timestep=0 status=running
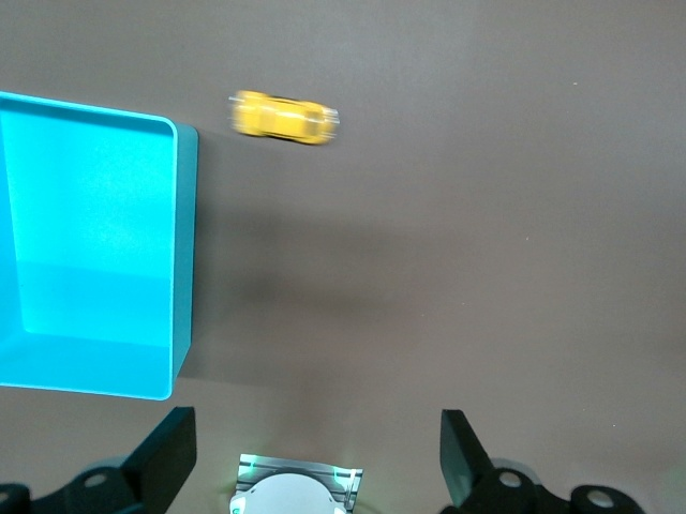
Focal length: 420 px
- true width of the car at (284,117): 4.6 cm
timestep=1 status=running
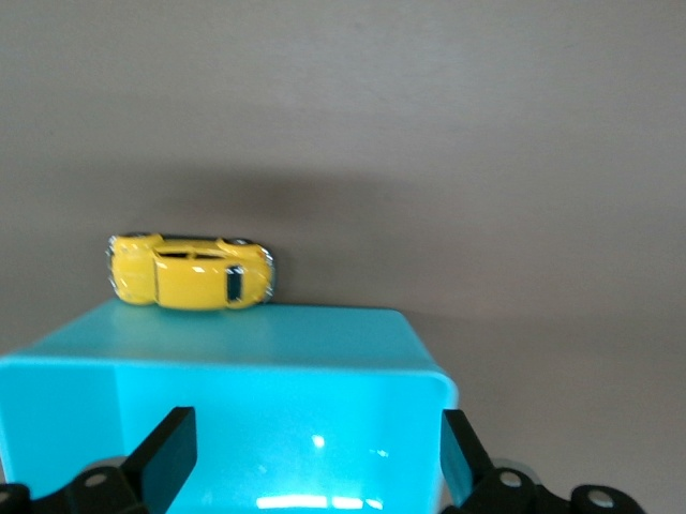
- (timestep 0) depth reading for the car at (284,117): 48.6 cm
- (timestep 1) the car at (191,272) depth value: 26.3 cm
